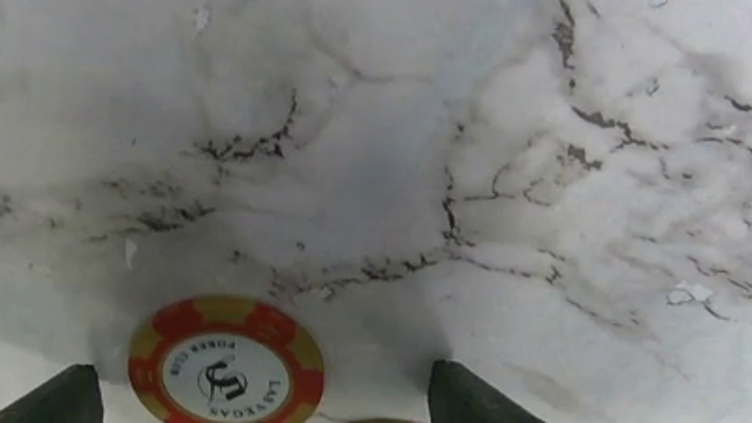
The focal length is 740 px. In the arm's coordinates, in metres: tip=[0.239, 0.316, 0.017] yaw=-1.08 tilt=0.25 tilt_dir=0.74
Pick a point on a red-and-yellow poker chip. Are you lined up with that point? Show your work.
Red-and-yellow poker chip: pixel (224, 369)
Spot straight below the gripper: (265, 370)
Offset right in the picture ≈ -0.009 m
Offset up in the picture ≈ -0.001 m
Picture right, in the arm's axes = (cos(yaw), sin(yaw)) = (cos(-1.08), sin(-1.08)) = (0.471, -0.882)
Picture up, in the arm's axes = (-sin(yaw), cos(yaw)) = (0.882, 0.471)
Move = offset right · picture right + offset up · picture up = -0.009 · (0.471, -0.882) + (-0.001) · (0.882, 0.471) = (-0.005, 0.007) m
Goal = tip + move = (0.239, 0.316) + (-0.005, 0.007) = (0.234, 0.323) m
Distance to move = √((-0.005)² + 0.007²) = 0.009 m
Lined up (within 0.02 m)? 0.009 < 0.02, so yes
